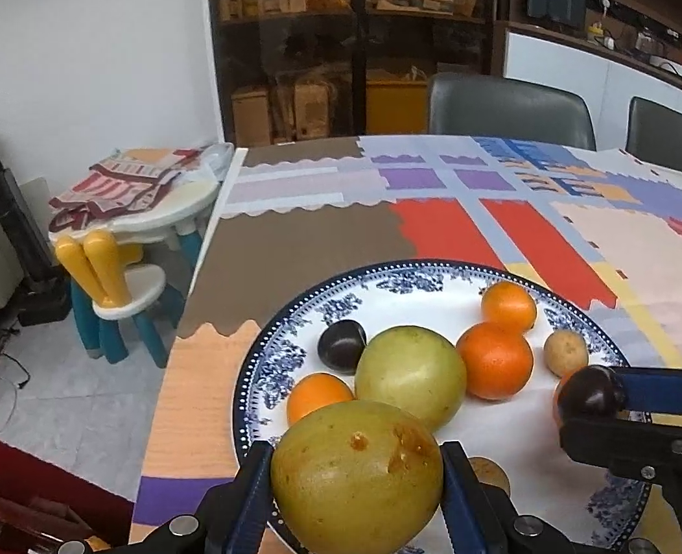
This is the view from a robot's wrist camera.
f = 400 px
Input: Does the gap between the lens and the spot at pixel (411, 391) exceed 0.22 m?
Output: no
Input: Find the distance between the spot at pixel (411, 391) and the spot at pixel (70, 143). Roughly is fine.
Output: 1.8 m
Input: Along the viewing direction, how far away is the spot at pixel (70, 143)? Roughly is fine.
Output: 1.3 m
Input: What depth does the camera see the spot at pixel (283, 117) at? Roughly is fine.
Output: 1.2 m
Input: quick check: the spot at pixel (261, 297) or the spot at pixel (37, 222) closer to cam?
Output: the spot at pixel (261, 297)
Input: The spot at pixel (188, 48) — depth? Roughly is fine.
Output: 1.2 m
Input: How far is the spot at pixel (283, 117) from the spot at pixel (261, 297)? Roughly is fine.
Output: 1.1 m
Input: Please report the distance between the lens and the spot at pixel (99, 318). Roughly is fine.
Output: 1.2 m
